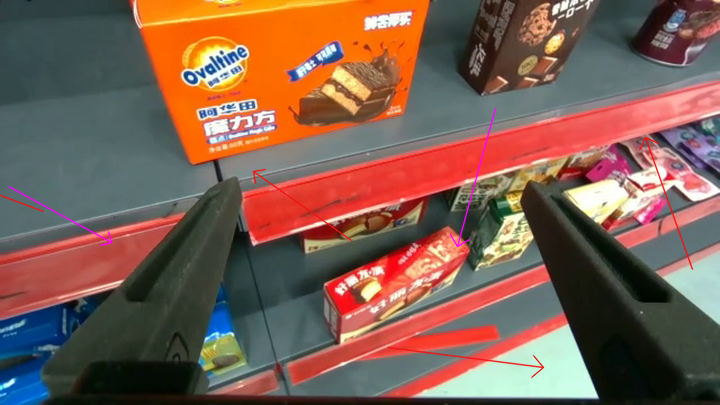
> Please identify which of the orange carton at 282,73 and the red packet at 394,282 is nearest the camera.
the orange carton
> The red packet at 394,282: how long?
9.6 inches
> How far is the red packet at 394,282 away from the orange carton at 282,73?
14.4 inches
